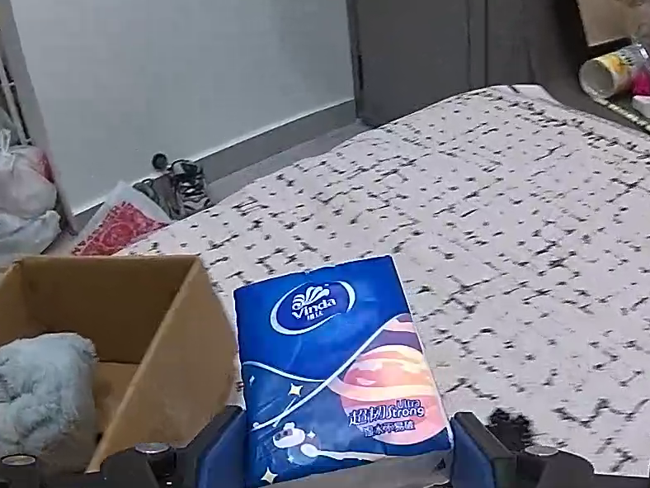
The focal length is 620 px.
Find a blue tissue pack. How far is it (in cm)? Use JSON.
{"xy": [341, 400], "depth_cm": 13.6}
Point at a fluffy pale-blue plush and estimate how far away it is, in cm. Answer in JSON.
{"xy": [35, 405], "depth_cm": 31.5}
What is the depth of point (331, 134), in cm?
181.0
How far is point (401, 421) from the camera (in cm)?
13.1
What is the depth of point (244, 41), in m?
1.523
